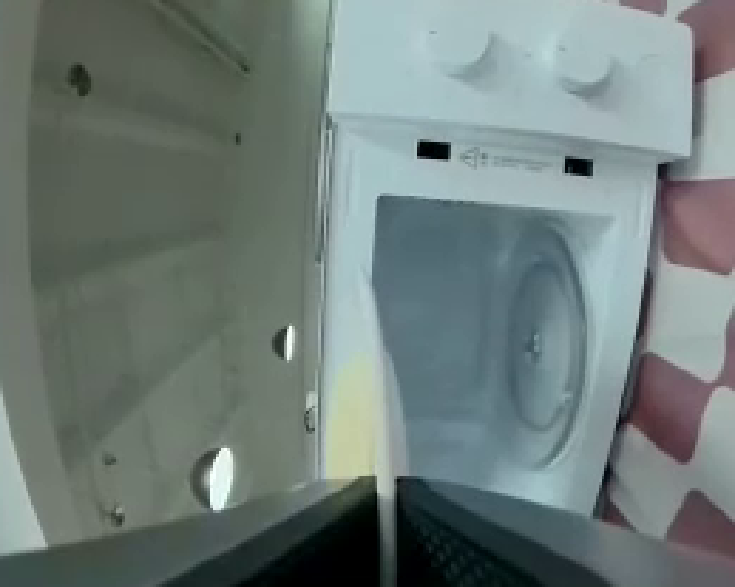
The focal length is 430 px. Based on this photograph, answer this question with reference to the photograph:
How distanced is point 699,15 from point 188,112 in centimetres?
459.3

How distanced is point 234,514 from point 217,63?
529.6cm

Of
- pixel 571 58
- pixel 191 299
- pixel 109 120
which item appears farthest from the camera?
pixel 191 299

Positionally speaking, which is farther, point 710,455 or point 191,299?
point 191,299

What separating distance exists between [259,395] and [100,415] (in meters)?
2.62

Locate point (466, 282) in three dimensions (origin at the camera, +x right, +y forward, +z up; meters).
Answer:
(0.131, 0.552, 0.015)

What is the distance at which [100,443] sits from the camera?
319.0 cm

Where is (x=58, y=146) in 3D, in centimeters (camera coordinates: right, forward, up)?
(-213.6, 251.6, 98.5)

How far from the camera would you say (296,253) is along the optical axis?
539.7 centimetres

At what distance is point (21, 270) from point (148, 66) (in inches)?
113.68

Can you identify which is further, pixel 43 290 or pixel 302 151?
pixel 302 151

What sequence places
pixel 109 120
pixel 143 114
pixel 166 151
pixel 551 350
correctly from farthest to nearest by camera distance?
pixel 166 151, pixel 143 114, pixel 109 120, pixel 551 350

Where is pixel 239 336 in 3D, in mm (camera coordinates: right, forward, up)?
(-1679, 5533, -564)

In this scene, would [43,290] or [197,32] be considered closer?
[43,290]

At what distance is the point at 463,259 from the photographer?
546mm

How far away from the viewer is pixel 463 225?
1.756ft

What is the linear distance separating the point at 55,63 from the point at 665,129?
334.9 cm

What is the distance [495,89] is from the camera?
0.23 metres

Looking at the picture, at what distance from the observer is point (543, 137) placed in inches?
9.66

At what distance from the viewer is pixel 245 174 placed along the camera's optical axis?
514.0cm

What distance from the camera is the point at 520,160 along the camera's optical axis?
272 millimetres

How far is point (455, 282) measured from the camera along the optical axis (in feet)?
1.81

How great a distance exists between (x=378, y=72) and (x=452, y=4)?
0.06 metres
